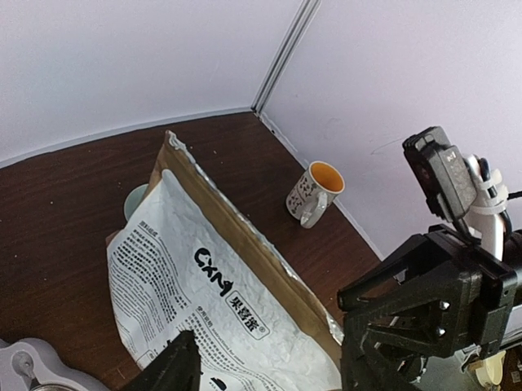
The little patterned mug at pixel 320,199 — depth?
It's 0.539 metres away.
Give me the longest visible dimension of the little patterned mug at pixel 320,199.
Roughly 0.142 metres at its longest.
